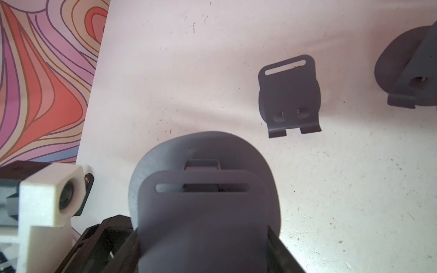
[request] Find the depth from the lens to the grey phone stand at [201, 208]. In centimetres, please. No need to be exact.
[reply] 8
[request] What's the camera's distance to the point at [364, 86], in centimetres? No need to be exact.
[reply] 25
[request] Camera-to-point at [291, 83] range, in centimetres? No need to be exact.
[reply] 22
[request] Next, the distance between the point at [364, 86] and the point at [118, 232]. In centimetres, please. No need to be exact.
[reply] 33
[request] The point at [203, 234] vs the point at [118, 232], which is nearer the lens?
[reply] point at [203, 234]
